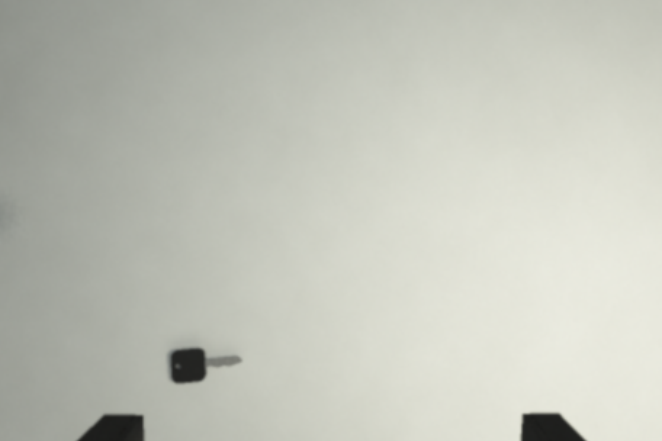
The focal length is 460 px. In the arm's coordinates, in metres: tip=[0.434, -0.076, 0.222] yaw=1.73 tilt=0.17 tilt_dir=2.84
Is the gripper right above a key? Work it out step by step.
Key: at (196, 364)
Where the gripper would land: (315, 305)
Error right in the picture ≈ -0.080 m
Error up in the picture ≈ -0.040 m
Picture right, in the arm's axes = (cos(yaw), sin(yaw)) = (cos(1.73), sin(1.73)) = (-0.159, 0.987)
Picture up, in the arm's axes = (-sin(yaw), cos(yaw)) = (-0.987, -0.159)
Move = error right × picture right + error up × picture up = -0.080 × (-0.159, 0.987) + (-0.040) × (-0.987, -0.159) = (0.052, -0.073) m
Target = tip + move = (0.434, -0.076) + (0.052, -0.073) = (0.486, -0.149) m
Distance to move = √(0.052² + (-0.073)²) = 0.090 m
Lined up (within 0.02 m)? 0.090 ≥ 0.02, so no
